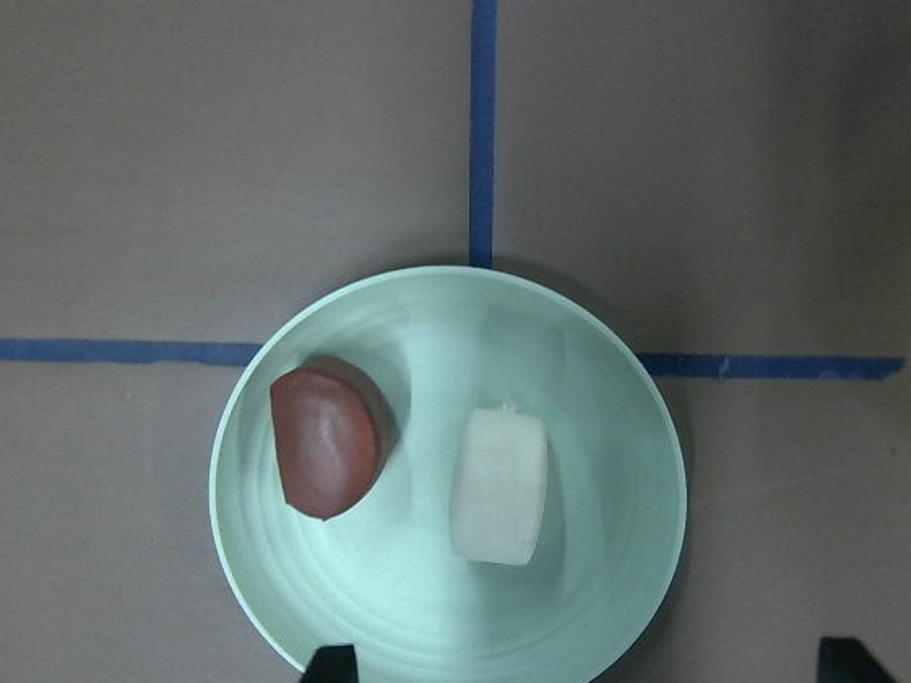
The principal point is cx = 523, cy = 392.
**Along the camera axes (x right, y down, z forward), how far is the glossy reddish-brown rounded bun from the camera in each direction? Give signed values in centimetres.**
[-7.5, 1.2, 29.5]

